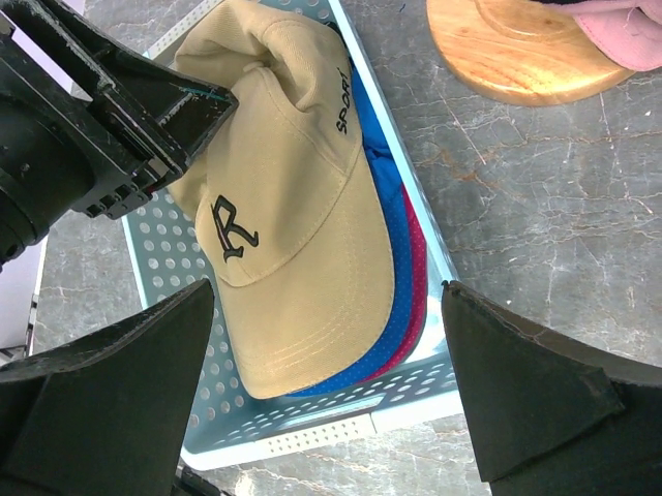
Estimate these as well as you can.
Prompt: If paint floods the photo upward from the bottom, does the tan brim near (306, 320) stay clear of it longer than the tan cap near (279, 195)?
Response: no

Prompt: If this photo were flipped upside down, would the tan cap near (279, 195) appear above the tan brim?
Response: no

